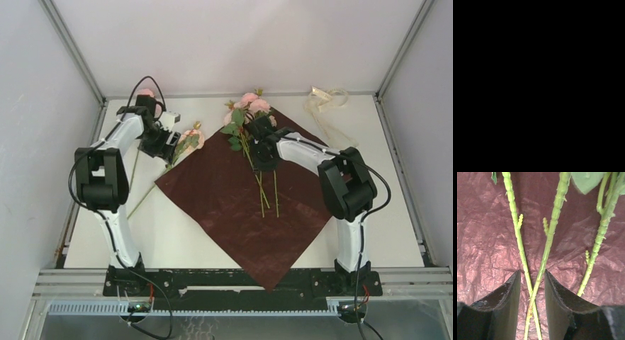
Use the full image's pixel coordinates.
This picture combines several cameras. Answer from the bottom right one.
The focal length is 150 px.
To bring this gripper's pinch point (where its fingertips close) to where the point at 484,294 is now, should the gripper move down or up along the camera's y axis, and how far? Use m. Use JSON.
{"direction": "down", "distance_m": 0.033}

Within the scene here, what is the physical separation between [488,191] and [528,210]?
0.040m

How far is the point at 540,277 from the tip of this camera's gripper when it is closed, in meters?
0.022

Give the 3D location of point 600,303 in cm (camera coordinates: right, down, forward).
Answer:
(7.2, 5.7, 18.4)

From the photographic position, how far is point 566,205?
137mm

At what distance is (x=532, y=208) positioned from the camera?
5.52 inches

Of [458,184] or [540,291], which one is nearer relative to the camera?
[458,184]

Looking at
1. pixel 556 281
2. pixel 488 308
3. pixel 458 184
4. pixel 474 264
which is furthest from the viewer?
pixel 474 264

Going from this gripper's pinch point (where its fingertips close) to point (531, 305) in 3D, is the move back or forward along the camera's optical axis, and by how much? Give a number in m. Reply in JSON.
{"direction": "forward", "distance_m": 0.042}

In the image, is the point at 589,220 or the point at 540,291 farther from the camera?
the point at 540,291

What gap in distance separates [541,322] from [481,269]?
0.357ft

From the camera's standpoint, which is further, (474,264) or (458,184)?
(474,264)

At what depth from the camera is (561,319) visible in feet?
0.210

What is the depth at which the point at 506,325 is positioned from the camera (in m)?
0.072

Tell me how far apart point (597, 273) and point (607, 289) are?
2.5cm

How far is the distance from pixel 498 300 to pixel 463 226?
0.111 m

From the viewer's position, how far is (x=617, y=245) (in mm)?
150

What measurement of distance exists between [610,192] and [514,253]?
105 millimetres

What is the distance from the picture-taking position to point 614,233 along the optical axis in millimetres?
145

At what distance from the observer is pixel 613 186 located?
120 millimetres

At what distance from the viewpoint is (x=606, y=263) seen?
0.524ft

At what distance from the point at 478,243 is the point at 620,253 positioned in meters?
0.147

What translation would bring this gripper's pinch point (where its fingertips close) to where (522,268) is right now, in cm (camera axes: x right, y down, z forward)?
(-1.3, -0.2, 2.2)

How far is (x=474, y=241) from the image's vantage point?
16.0 centimetres

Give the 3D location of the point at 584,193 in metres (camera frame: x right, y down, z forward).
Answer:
(0.037, -0.054, 0.131)

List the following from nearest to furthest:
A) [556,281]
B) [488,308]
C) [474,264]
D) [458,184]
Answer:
1. [488,308]
2. [556,281]
3. [458,184]
4. [474,264]

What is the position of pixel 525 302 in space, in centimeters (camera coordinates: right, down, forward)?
(-2.0, 6.0, 19.4)
